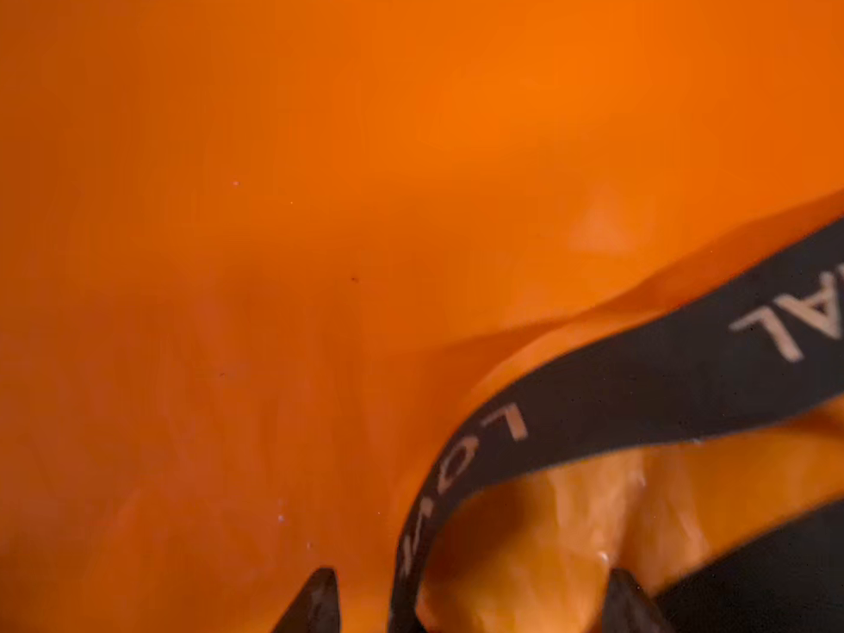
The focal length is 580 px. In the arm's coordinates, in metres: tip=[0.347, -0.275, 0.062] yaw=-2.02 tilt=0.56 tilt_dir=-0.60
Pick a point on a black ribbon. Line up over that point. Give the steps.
Black ribbon: at (835, 300)
Where the gripper would land: (460, 550)
Error right in the picture ~ 0.060 m
Error up in the picture ~ 0.046 m
Picture right, in the arm's axes = (cos(yaw), sin(yaw)) = (cos(-2.02), sin(-2.02)) = (-0.434, -0.901)
Picture up, in the arm's axes = (-sin(yaw), cos(yaw)) = (0.901, -0.434)
Move = error right * picture right + error up * picture up = 0.060 * (-0.434, -0.901) + 0.046 * (0.901, -0.434) = (0.015, -0.074) m
Target = tip + move = (0.347, -0.275) + (0.015, -0.074) = (0.362, -0.349) m
Distance to move = sqrt(0.015**2 + (-0.074)**2) = 0.076 m
Already lined up (within 0.02 m)? 0.076 >= 0.02, so no
